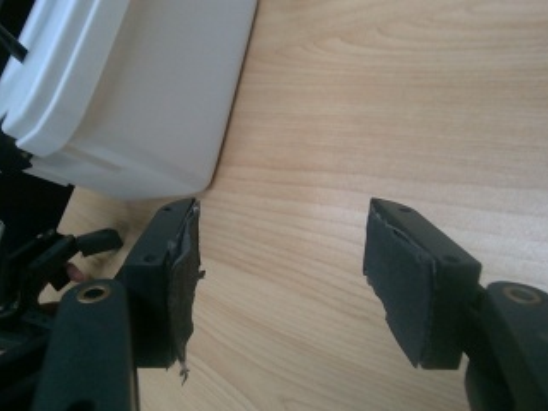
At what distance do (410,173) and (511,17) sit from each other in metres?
0.091

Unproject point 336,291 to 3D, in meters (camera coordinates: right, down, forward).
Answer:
(0.033, 0.046, 0.201)

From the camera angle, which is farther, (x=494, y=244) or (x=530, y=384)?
(x=494, y=244)

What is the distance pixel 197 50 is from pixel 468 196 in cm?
21.6

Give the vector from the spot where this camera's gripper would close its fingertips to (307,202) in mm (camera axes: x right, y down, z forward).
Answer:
(19, -8, 120)

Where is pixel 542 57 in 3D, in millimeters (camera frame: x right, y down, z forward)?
(122, -68, 176)

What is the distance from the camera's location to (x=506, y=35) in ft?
0.625

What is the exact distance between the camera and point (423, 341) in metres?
0.075

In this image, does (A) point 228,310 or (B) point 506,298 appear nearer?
(B) point 506,298

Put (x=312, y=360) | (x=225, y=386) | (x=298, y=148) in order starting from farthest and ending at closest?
(x=298, y=148)
(x=225, y=386)
(x=312, y=360)

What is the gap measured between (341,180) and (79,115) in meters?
0.158

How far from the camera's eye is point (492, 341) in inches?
2.49

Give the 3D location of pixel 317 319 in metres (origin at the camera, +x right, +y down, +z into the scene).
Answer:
(0.023, 0.061, 0.203)

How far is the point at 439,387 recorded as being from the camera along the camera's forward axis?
0.158m

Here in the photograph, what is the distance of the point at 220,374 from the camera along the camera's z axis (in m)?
0.232

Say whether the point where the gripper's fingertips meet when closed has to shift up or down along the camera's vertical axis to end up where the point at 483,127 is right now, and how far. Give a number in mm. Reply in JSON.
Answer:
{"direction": "up", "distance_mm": 43}

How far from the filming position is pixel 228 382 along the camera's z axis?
22.6 cm

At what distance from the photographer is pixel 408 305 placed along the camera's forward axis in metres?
0.080

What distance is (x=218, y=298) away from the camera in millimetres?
256

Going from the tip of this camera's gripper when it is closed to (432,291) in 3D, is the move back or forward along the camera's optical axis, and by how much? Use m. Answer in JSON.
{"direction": "back", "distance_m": 0.041}

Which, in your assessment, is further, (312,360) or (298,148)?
(298,148)

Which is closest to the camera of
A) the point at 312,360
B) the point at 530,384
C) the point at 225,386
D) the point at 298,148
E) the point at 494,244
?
the point at 530,384

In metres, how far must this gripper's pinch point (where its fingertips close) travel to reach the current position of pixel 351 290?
0.099

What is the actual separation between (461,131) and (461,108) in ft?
0.042

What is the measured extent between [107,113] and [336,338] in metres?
0.187

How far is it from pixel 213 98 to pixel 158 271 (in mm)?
247

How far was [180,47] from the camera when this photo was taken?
0.269 metres
